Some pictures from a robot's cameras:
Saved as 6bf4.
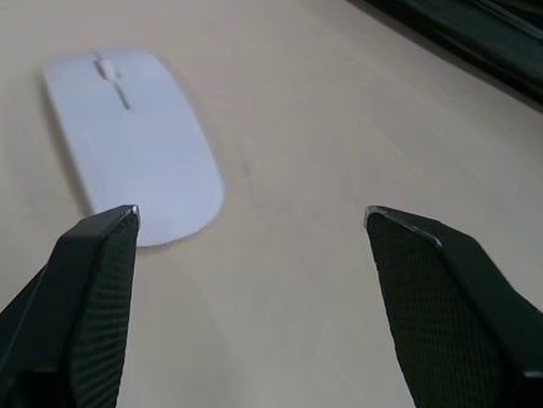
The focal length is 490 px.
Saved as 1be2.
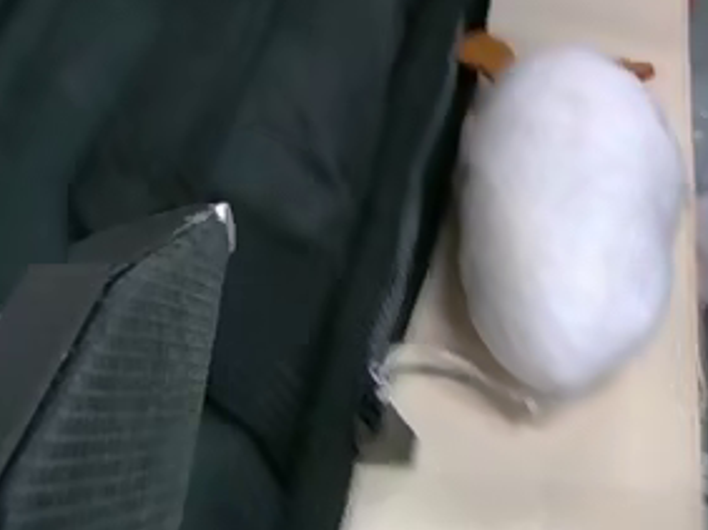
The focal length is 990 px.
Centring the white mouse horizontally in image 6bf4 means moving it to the right.
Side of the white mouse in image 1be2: right.
